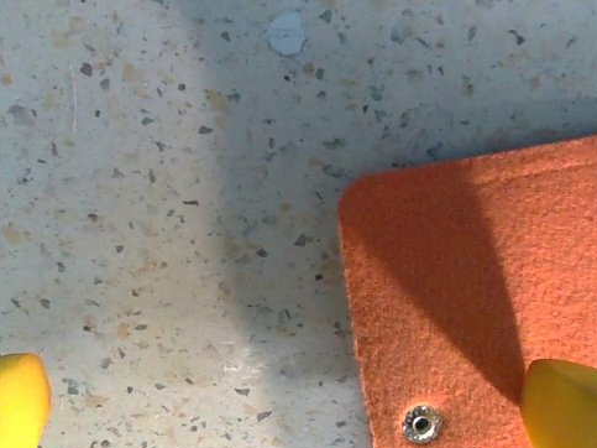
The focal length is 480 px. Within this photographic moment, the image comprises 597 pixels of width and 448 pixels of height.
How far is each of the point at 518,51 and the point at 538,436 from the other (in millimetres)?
72

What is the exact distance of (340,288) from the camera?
4.04 inches

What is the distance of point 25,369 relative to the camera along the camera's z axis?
0.085 metres

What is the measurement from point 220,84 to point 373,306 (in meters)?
0.054

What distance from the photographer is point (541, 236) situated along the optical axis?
0.096m

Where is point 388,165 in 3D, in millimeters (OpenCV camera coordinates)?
(18, -12, 96)

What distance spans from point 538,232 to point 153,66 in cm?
8.2

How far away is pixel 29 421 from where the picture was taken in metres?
0.087

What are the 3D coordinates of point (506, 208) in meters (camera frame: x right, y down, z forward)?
(0.040, -0.003, 0.095)

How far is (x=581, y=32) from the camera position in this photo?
90 millimetres

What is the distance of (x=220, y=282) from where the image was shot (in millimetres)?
103

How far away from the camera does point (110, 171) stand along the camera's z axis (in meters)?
0.097

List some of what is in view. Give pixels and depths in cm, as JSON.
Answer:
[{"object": "small metal snap", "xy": [420, 423], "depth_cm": 10.6}]

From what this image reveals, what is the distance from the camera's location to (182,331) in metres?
0.105

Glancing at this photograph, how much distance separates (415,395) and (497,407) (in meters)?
0.017
